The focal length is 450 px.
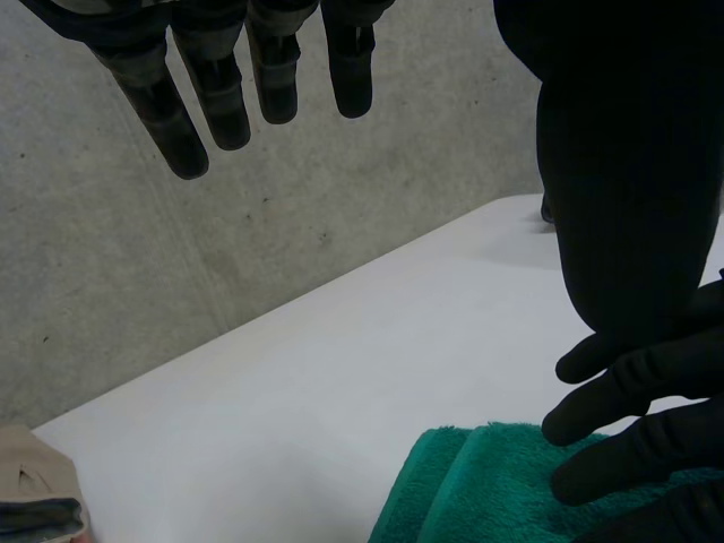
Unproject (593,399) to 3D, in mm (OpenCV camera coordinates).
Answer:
(84, 45, 161)

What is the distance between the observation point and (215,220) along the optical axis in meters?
0.664

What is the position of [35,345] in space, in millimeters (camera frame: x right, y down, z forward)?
(-416, 89, 559)

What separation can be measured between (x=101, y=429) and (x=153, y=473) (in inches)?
6.75

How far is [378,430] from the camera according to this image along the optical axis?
33.4cm

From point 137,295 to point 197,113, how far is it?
272 millimetres

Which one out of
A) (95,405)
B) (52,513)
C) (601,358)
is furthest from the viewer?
(95,405)

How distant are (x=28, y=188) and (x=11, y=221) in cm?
4.5

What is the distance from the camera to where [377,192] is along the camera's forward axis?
0.812m

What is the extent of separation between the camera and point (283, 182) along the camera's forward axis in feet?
2.350

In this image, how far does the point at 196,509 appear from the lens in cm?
31.3

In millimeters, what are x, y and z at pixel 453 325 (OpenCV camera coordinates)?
(92, 51, 457)

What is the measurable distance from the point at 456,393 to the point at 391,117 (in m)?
0.606

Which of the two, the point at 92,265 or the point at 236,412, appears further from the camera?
the point at 92,265

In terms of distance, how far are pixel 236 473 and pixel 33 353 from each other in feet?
1.295

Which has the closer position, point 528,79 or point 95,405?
point 95,405

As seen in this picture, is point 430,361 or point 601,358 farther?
point 430,361

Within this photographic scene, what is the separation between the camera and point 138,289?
2.024 ft

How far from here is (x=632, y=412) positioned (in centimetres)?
15.5

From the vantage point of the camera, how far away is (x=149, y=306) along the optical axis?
0.627 meters

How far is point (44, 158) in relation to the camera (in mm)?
547

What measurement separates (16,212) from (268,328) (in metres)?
0.341

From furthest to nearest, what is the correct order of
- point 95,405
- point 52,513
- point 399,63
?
point 399,63 > point 95,405 > point 52,513
